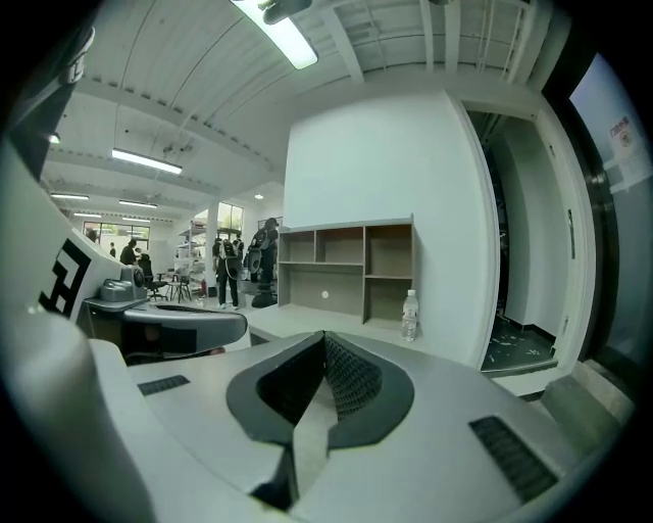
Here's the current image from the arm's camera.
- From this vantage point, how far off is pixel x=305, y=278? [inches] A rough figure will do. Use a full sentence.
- Pixel x=305, y=278 is at a depth of 43 in.
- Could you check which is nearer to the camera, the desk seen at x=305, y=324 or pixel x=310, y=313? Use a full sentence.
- Between the desk seen at x=305, y=324 and pixel x=310, y=313, the lens is nearest to the desk seen at x=305, y=324.
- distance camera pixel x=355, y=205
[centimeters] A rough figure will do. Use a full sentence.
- Pixel x=355, y=205 is at a depth of 94 cm.
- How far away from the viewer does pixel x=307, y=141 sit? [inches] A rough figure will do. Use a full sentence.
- Pixel x=307, y=141 sits 44 in from the camera.
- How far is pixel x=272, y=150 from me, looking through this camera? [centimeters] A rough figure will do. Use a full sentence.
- The depth of pixel x=272, y=150 is 215 cm.
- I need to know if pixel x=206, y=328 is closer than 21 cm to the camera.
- yes
